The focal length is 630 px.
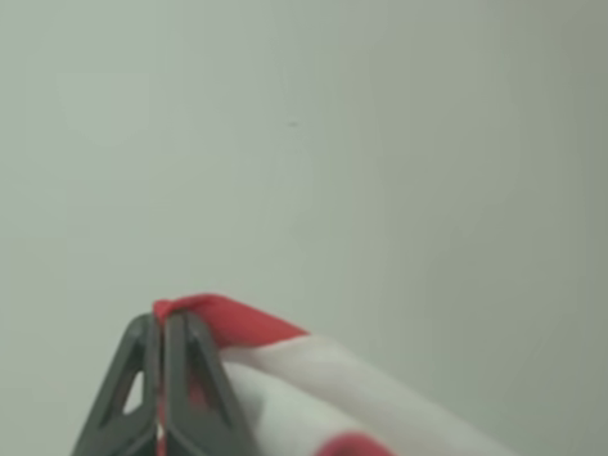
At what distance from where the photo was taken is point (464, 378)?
693 millimetres

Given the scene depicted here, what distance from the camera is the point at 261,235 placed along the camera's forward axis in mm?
616

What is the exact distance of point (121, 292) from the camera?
20.78 inches

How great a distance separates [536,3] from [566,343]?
400 mm

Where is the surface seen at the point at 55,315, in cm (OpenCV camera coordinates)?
(-20.4, 7.1, 49.2)

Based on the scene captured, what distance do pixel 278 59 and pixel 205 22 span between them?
8.3cm

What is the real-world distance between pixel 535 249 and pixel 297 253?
0.295m

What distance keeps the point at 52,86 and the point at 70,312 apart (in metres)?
0.193

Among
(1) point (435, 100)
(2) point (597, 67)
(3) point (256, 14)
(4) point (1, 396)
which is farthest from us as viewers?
(2) point (597, 67)

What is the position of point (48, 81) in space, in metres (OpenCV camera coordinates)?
(-0.214, -0.127, 0.516)

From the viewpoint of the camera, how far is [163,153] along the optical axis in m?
0.570

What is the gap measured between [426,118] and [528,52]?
17.7cm

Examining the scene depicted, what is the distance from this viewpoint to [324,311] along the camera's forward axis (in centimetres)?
63.6

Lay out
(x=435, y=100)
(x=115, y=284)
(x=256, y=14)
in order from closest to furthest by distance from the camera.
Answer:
(x=115, y=284) < (x=256, y=14) < (x=435, y=100)

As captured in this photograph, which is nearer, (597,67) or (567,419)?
(567,419)

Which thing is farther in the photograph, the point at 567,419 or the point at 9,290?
the point at 567,419

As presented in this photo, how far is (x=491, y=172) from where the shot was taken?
0.764m

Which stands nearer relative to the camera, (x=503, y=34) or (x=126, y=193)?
(x=126, y=193)

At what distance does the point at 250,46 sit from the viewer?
63.0 centimetres

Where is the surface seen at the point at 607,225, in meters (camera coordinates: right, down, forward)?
(0.350, 0.002, 0.839)

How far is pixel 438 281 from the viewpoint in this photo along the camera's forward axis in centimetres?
69.6

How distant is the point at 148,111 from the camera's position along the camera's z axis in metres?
0.567

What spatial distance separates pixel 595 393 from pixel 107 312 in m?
0.574
